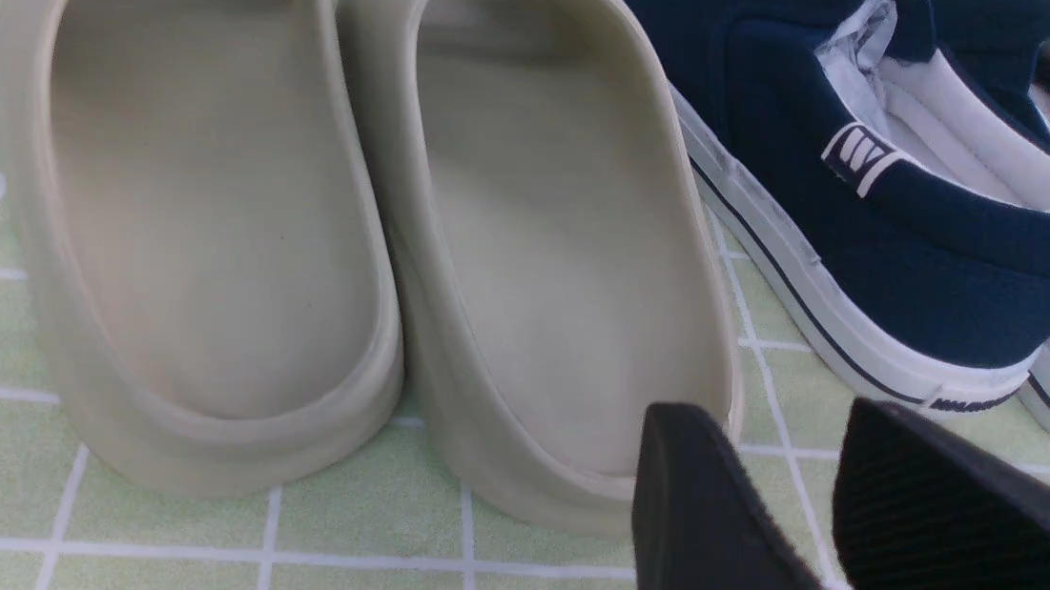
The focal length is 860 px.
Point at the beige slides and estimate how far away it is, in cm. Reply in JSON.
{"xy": [364, 190], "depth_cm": 23.4}
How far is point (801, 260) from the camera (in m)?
0.27
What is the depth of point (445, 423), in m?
0.21
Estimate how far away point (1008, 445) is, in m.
0.26
